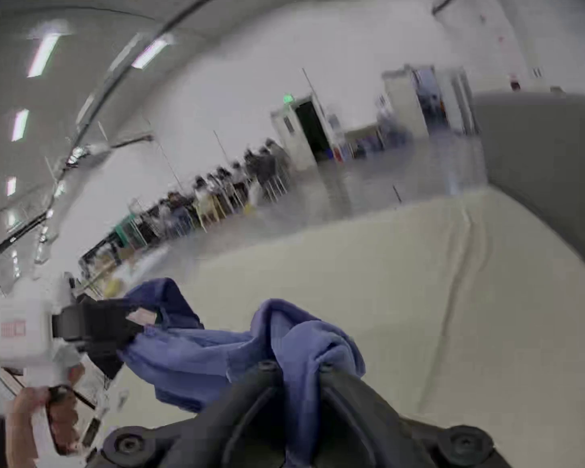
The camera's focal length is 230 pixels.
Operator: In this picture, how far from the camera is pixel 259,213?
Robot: Around 4.66 meters.
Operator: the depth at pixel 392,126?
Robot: Around 5.68 meters.
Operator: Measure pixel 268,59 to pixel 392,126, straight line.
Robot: Around 4.29 meters.
